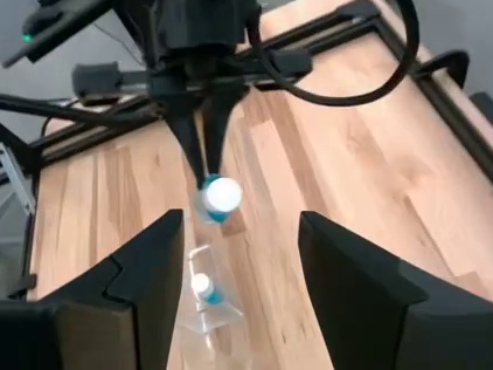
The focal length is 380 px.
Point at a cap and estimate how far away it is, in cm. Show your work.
Location: (222, 193)
Edge pixels: (205, 195), (242, 195)
Apparent size = 242 − 205 = 37 px
True size ≈ 2.4 cm
Distance = focal length × true size / apparent size = 380 × 2.4 / 37 = 24.6 cm
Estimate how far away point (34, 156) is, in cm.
79.0
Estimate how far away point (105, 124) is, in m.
0.747
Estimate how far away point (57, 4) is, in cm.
104.1
